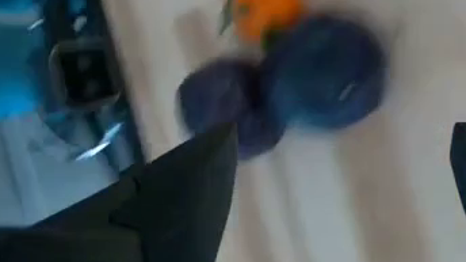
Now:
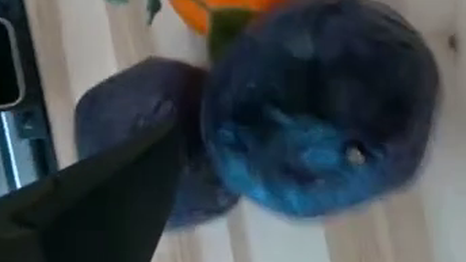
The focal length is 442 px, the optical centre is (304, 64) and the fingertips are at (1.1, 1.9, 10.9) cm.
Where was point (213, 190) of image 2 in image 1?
[265, 131]
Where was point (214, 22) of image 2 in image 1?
[263, 31]
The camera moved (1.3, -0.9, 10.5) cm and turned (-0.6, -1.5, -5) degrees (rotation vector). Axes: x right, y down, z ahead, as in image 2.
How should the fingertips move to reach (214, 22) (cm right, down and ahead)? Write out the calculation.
In image 1: (263, 31)
Lens distortion: small
Corrected for the turn = (263, 31) rotated by (0.6, 1.5, 5) degrees = (278, 23)
Shift in x = 278 − 214 = 64 px
Pixels from centre = 278 − 304 = -26 px
Depth = (focal length × move right − pixels from centre × move ahead) ÷ shift = (442 × 1.3 − (-26) × 10.5) ÷ 64 = (574.6 − (-273)) ÷ 64 = 847.6 ÷ 64 = 13.2 cm
Right of the camera = (x − centre x) × depth ÷ focal length = (214 − 304) × 13.2 ÷ 442 = -2.7 cm
Down from the camera = (y − centre y) × depth ÷ focal length = (22 − 64) × 13.2 ÷ 442 = -1.3 cm
From the fingertips = (right, down, depth) − fingertips = (-2.7, -1.3, 13.2) − (1.1, 1.9, 10.9) = (-3.8, -3.2, 2.3) cm
Between the fingers? no
